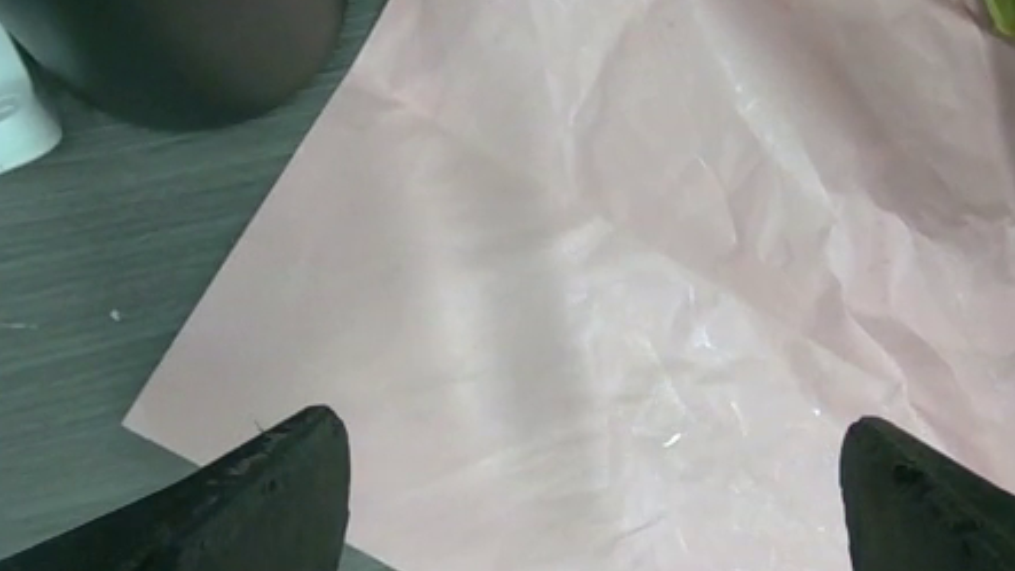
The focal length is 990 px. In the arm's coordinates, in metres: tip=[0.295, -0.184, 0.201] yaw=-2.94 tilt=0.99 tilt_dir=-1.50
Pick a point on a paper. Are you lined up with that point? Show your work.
Paper: pixel (658, 232)
Going straight down, the gripper lands at: (488, 423)
Offset right in the image ≈ 0.056 m
Offset up in the image ≈ 0.065 m
Image right, in the arm's axes = (cos(yaw), sin(yaw)) = (cos(-2.94), sin(-2.94)) = (-0.980, -0.200)
Image up, in the arm's axes = (-sin(yaw), cos(yaw)) = (0.200, -0.980)
Move = offset right × image right + offset up × image up = 0.056 × (-0.980, -0.200) + 0.065 × (0.200, -0.980) = (-0.042, -0.075) m
Target = tip + move = (0.295, -0.184) + (-0.042, -0.075) = (0.253, -0.259) m
Length of the move = √((-0.042)² + (-0.075)²) = 0.086 m
Lined up (within 0.02 m)? 0.086 ≥ 0.02, so no
